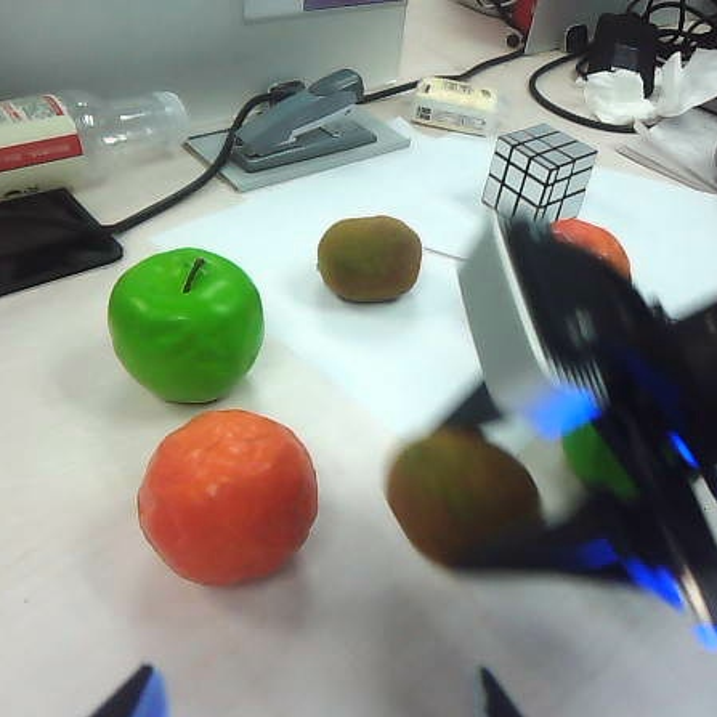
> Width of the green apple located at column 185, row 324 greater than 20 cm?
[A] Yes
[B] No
B
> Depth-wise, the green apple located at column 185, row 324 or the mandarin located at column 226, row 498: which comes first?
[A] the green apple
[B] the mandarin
B
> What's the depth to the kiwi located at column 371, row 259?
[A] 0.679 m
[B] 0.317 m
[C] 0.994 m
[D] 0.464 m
D
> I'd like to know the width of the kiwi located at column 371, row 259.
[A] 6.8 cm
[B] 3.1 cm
A
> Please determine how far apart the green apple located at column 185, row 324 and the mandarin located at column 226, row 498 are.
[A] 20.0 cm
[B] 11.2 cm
B
